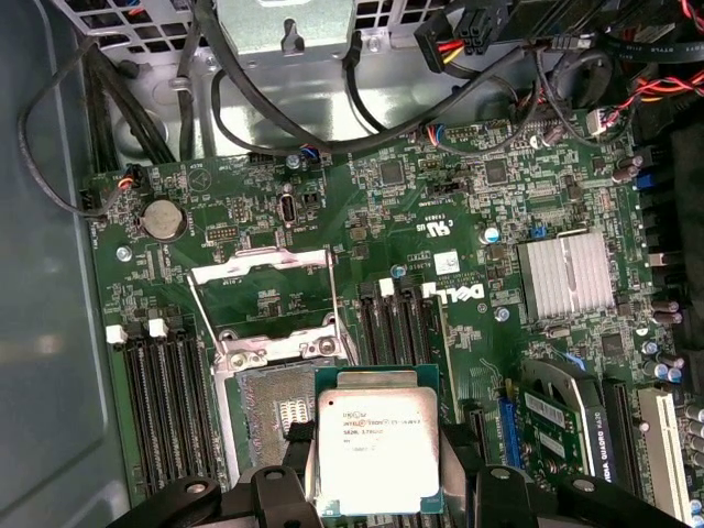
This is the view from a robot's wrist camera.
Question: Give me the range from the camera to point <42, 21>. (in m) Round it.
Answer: 0.22 meters

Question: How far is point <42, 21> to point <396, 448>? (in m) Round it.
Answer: 0.26 meters

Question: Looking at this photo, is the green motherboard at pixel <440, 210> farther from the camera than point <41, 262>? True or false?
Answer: true

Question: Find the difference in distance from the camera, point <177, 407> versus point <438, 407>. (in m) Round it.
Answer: 0.07 meters

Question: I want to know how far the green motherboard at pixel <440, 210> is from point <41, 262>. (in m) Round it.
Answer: 0.19 meters

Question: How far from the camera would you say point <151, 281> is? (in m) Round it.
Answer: 0.23 meters

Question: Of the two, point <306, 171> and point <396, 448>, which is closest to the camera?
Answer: point <396, 448>

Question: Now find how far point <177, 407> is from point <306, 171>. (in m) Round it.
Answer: 0.14 meters

